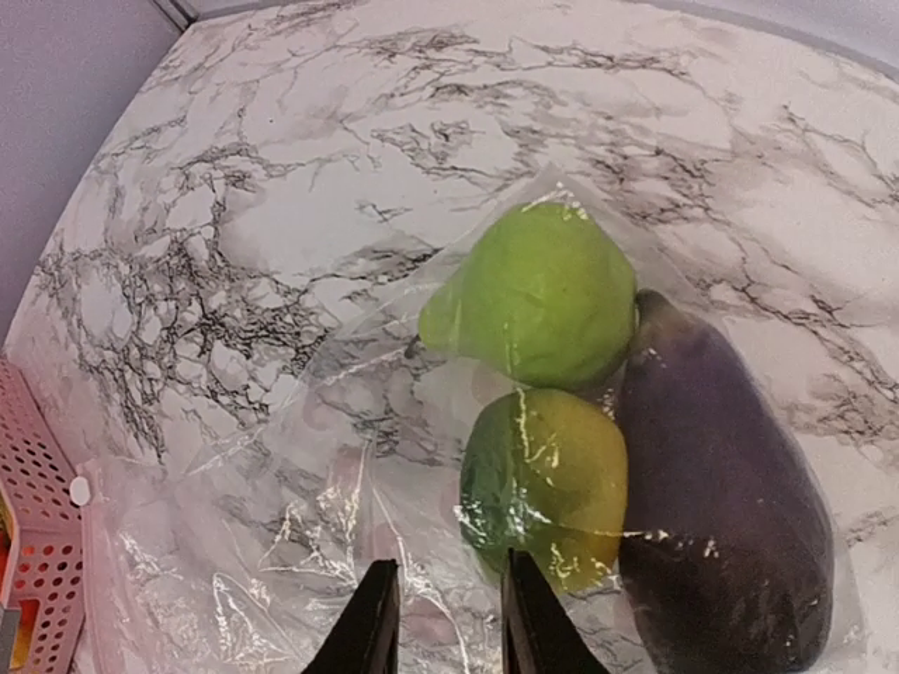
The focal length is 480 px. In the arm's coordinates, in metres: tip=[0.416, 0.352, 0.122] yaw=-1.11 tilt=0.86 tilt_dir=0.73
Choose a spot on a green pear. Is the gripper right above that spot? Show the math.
Green pear: pixel (535, 305)
Going straight down, the gripper lands at: (494, 553)
Offset right in the image ≈ 0.017 m
Offset up in the image ≈ 0.077 m
Image right, in the arm's axes = (cos(yaw), sin(yaw)) = (cos(-1.11), sin(-1.11)) = (0.445, -0.896)
Image up, in the arm's axes = (-sin(yaw), cos(yaw)) = (0.896, 0.445)
Move = offset right * image right + offset up * image up = 0.017 * (0.445, -0.896) + 0.077 * (0.896, 0.445) = (0.077, 0.019) m
New position = tip + move = (0.416, 0.352) + (0.077, 0.019) = (0.493, 0.371) m
Length of the move = sqrt(0.077^2 + 0.019^2) = 0.079 m
Lined up (within 0.02 m)? 0.079 >= 0.02, so no
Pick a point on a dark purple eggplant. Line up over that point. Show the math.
Dark purple eggplant: pixel (725, 565)
Going straight down, the gripper lands at: (494, 553)
Offset right in the image ≈ 0.068 m
Offset up in the image ≈ -0.008 m
Image right, in the arm's axes = (cos(yaw), sin(yaw)) = (cos(-1.11), sin(-1.11)) = (0.445, -0.896)
Image up, in the arm's axes = (-sin(yaw), cos(yaw)) = (0.896, 0.445)
Move = offset right * image right + offset up * image up = 0.068 * (0.445, -0.896) + (-0.008) * (0.896, 0.445) = (0.023, -0.064) m
New position = tip + move = (0.416, 0.352) + (0.023, -0.064) = (0.439, 0.288) m
Length of the move = sqrt(0.023^2 + (-0.064)^2) = 0.068 m
Already lined up (within 0.02 m)? 0.068 >= 0.02, so no
